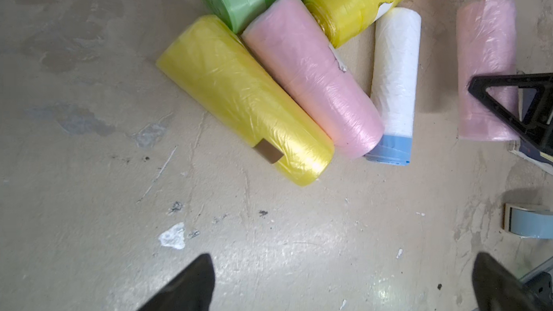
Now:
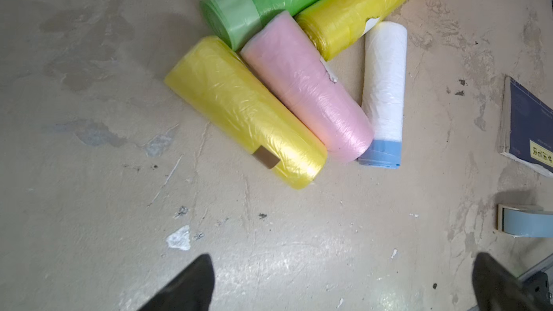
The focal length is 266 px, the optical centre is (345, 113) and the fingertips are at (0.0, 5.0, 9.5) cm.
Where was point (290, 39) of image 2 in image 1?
[297, 22]
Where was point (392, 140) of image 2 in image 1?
[402, 135]
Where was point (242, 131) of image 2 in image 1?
[242, 123]
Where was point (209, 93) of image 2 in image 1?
[206, 79]
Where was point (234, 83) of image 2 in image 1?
[234, 68]
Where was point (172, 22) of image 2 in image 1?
out of view
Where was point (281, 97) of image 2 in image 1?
[285, 86]
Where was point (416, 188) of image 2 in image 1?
[424, 186]
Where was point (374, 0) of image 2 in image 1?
out of view
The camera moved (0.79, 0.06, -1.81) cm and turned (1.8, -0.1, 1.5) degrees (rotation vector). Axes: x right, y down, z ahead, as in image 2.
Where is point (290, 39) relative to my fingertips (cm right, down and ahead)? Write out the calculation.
Match in image 1: (297, 22)
Lens distortion: small
Without the rotation = (297, 22) rotated by (-1.8, 0.1, -1.5) degrees = (296, 33)
Parallax in x = 296 - 290 = 6 px, too small to triangulate
Depth ≈ 21.0 cm
Right of the camera ≈ -4.3 cm
Down from the camera ≈ -5.5 cm
From the fingertips = (right, down, depth) - fingertips = (-4.3, -5.5, 21.0) - (0.0, 5.0, 9.5) = (-4.3, -10.5, 11.5) cm
If I closed now, would that point be between the fingertips? no
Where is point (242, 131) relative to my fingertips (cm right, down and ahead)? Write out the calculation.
Match in image 1: (242, 123)
Lens distortion: small
Without the rotation = (242, 123) rotated by (-1.8, 0.1, -1.5) degrees = (243, 134)
Parallax in y = 134 - 131 = 3 px, too small to triangulate
Depth ≈ 19.7 cm
Right of the camera = (x - centre x) × depth / focal length = (242 - 345) × 19.7 / 266 = -7.6 cm
Down from the camera = (y - centre y) × depth / focal length = (131 - 113) × 19.7 / 266 = 1.3 cm
From the fingertips = (right, down, depth) - fingertips = (-7.6, 1.3, 19.7) - (0.0, 5.0, 9.5) = (-7.6, -3.7, 10.2) cm
If I closed now, would that point be between the fingertips? no
